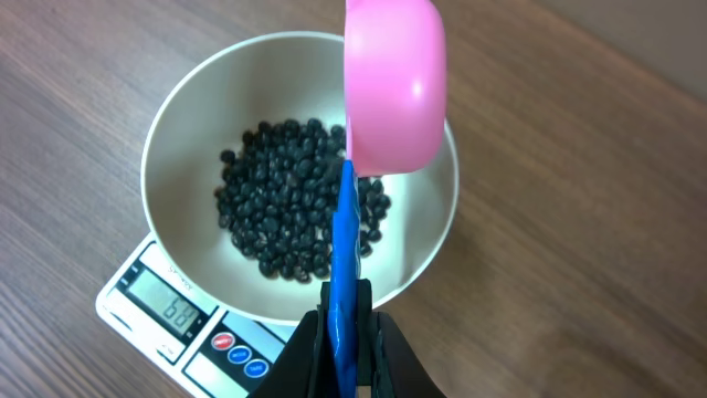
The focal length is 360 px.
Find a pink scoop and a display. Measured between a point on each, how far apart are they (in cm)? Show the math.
Pink scoop: at (393, 34), depth ≈ 11.7 cm
Display: at (148, 289), depth ≈ 24.5 cm
Gap across the image ≈ 19.2 cm
Depth gap = 24.5 - 11.7 = 12.8 cm
Straight-line distance = sqrt(gap across the image^2 + depth gap^2) = sqrt(19.2^2 + 12.8^2) = 23.1 cm
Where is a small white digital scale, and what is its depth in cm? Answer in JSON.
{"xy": [214, 348], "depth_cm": 23.7}
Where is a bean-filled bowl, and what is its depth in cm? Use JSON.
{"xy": [251, 116], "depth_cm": 24.8}
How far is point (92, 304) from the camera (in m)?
0.257
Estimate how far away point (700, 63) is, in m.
0.358
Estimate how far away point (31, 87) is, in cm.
30.4
